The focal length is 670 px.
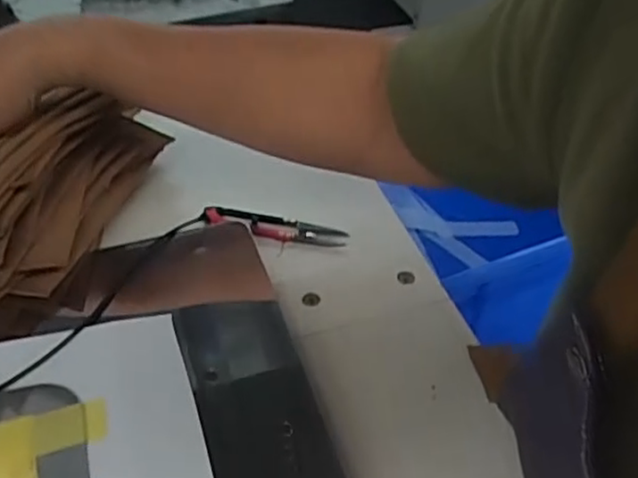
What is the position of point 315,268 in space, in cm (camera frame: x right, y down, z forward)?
(-0.2, 2.1, 46.7)

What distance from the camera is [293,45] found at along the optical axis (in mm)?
406

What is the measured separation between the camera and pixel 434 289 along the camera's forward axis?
1.470 feet

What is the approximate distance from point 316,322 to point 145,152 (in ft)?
0.662

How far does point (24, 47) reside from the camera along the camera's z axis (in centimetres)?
40.1

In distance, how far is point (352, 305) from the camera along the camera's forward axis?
0.444m

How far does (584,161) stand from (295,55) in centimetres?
19.8

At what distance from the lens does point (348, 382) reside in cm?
39.9

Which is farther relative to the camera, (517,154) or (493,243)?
(493,243)

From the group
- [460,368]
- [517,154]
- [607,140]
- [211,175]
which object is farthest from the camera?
[211,175]

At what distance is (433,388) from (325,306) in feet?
0.297

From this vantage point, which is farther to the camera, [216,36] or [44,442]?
[216,36]

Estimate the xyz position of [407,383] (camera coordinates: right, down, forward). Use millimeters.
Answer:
(52, 86, 397)

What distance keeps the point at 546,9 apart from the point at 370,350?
0.224m

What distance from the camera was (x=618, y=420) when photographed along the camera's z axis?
8.58 inches

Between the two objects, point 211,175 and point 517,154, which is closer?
point 517,154

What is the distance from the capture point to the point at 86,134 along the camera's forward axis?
0.464 meters

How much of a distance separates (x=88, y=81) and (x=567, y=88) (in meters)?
0.288

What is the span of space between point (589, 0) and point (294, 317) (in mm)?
256

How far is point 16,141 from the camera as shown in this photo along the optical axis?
0.427 m

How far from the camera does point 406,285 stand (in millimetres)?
455

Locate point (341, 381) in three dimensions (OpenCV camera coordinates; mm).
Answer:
(13, 85, 399)

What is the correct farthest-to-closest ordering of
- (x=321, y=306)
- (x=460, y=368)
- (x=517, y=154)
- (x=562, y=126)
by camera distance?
(x=321, y=306) > (x=460, y=368) > (x=517, y=154) > (x=562, y=126)
